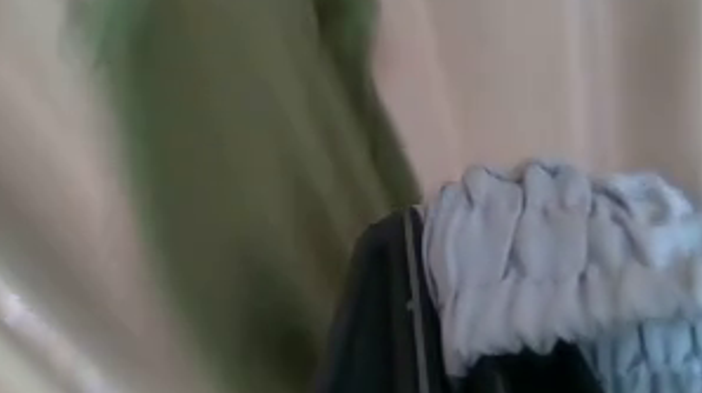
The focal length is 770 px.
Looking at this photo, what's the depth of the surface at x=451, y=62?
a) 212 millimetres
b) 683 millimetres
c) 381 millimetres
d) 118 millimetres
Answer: b
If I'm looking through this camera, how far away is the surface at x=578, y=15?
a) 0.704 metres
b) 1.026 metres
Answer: a
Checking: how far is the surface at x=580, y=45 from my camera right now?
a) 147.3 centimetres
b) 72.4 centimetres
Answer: b
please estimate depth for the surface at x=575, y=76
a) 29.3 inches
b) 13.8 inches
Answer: a
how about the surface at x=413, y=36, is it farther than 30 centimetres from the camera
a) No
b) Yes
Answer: b
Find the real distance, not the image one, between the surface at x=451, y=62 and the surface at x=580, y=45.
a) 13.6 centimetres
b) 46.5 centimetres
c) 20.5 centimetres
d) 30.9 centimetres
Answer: a
